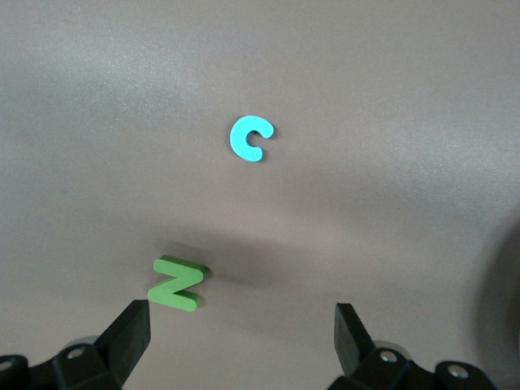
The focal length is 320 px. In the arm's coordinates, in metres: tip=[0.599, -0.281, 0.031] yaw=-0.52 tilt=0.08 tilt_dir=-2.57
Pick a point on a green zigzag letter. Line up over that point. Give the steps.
Green zigzag letter: pixel (187, 274)
Spot straight below the gripper: (248, 286)
Error right in the picture ~ -0.037 m
Error up in the picture ~ 0.012 m
Picture right, in the arm's axes = (cos(yaw), sin(yaw)) = (cos(-0.52), sin(-0.52)) = (0.868, -0.497)
Picture up, in the arm's axes = (-sin(yaw), cos(yaw)) = (0.497, 0.868)
Move = error right * picture right + error up * picture up = -0.037 * (0.868, -0.497) + 0.012 * (0.497, 0.868) = (-0.026, 0.029) m
Goal = tip + move = (0.599, -0.281) + (-0.026, 0.029) = (0.573, -0.252) m
Distance to move = sqrt((-0.026)**2 + 0.029**2) = 0.039 m
Lined up before moving (within 0.02 m)? 0.039 >= 0.02, so no
